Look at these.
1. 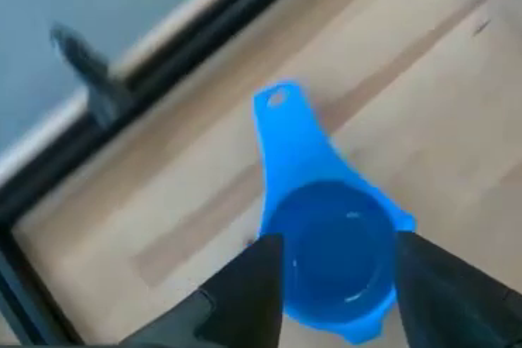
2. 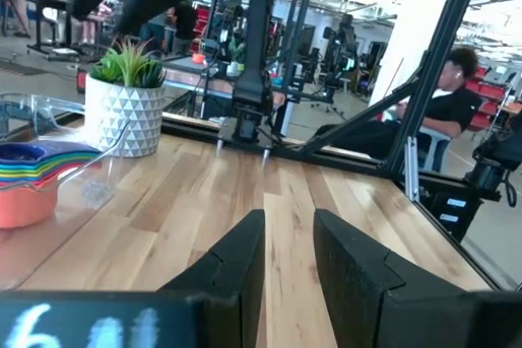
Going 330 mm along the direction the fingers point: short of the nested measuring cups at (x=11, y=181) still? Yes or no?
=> No
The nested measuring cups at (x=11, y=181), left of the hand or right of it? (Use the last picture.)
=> Left
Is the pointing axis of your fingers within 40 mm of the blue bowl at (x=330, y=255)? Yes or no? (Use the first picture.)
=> No
